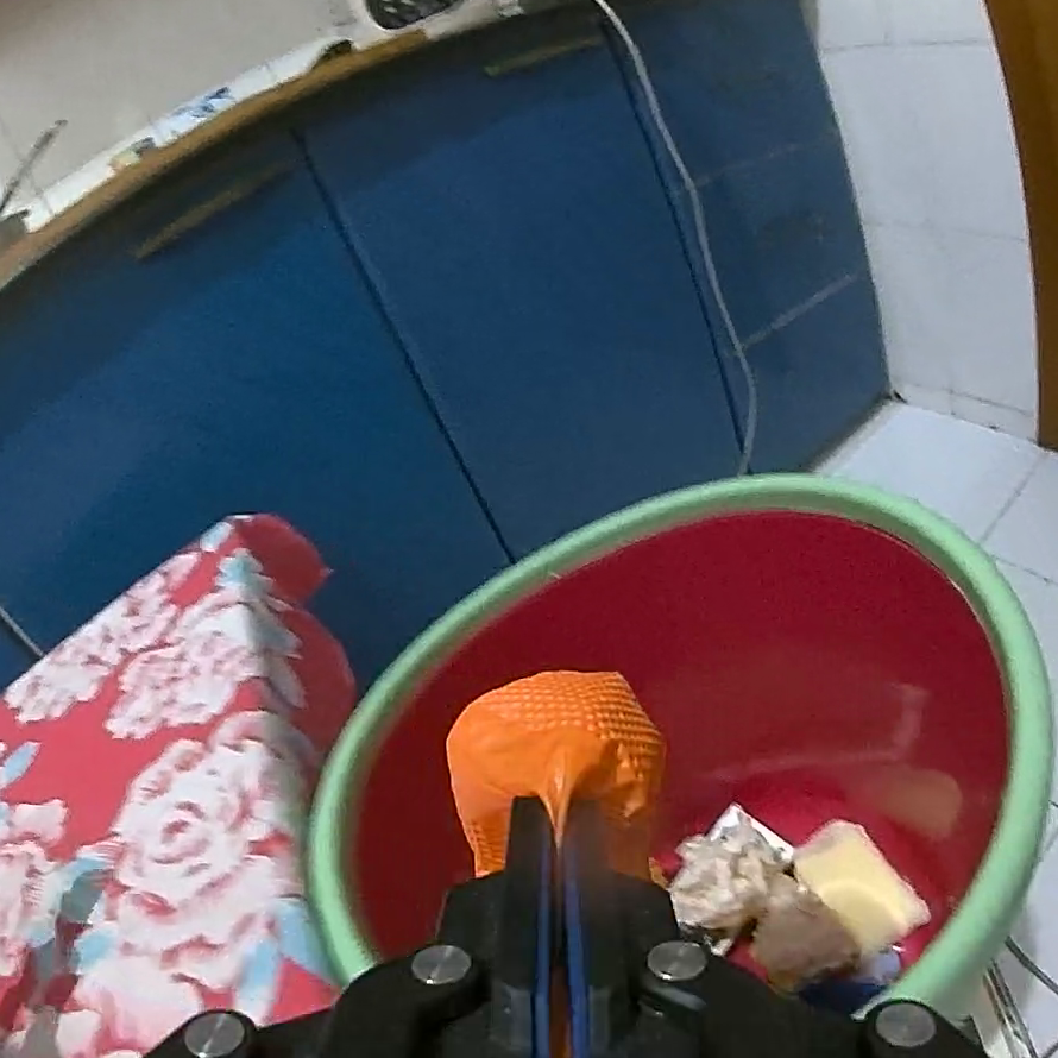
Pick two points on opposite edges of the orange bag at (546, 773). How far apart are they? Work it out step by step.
Physical size ≈ 3.9 cm
Edges: (449, 771), (664, 777)
Apparent size = √((664 − 449)² + (777 − 771)²) = 215 px
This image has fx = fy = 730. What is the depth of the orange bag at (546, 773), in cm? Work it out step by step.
Distance from the camera = focal length × physical size / apparent size = 730 × 3.9 / 215 = 13.2 cm
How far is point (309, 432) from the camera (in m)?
0.65
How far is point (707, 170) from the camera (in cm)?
76.4
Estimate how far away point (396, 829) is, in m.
0.27
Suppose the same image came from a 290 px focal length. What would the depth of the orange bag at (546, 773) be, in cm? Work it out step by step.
Distance from the camera = focal length × physical size / apparent size = 290 × 3.9 / 215 = 5.3 cm
